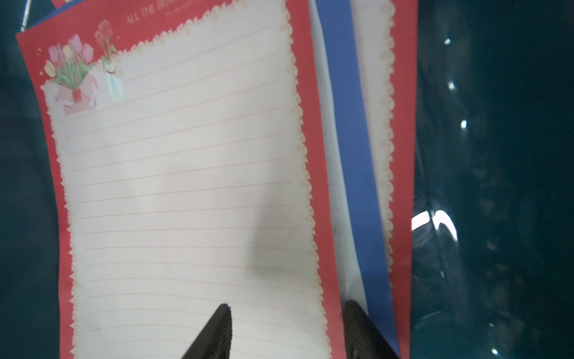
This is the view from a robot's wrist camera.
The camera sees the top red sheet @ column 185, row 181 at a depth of 0.11 metres.
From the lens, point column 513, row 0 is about 0.06 metres away.
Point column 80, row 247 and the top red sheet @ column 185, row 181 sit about 0.09 metres from each other.
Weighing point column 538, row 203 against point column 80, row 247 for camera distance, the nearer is point column 538, row 203.
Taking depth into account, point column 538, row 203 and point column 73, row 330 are 0.23 metres apart.
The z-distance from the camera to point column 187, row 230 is 0.12 metres.
